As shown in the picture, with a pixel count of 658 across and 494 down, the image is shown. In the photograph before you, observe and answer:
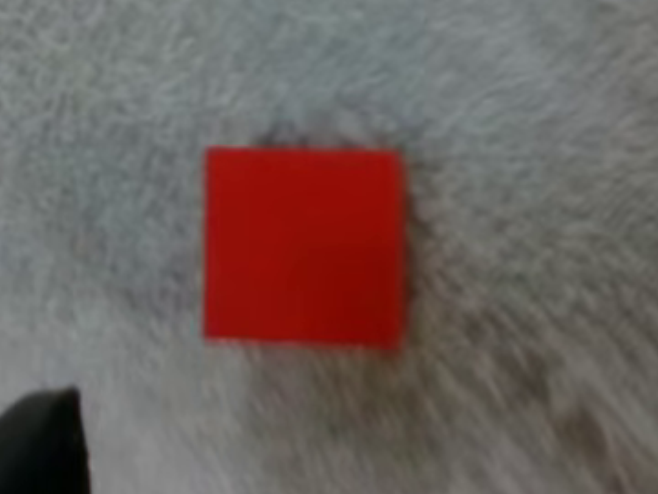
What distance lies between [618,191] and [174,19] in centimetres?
11.2

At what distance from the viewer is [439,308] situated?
0.255 m

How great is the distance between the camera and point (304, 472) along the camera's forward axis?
258 mm

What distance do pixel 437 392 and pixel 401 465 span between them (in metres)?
0.019

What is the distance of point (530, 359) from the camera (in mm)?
251

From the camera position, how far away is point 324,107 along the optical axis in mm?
261

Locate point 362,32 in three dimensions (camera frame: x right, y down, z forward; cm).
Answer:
(0.8, -5.0, 26.0)

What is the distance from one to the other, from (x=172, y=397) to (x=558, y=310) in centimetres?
9.2

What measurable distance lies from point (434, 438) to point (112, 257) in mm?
87

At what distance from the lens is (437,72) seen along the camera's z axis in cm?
25.7

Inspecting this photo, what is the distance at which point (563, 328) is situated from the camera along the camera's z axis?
0.821 feet

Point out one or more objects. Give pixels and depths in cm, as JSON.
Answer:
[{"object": "red cube", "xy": [304, 244], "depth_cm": 22.6}]

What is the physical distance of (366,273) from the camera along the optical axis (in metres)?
0.224

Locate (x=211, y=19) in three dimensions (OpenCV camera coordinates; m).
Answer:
(-0.028, -0.055, 0.266)

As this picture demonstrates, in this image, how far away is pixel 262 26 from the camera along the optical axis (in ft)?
0.865
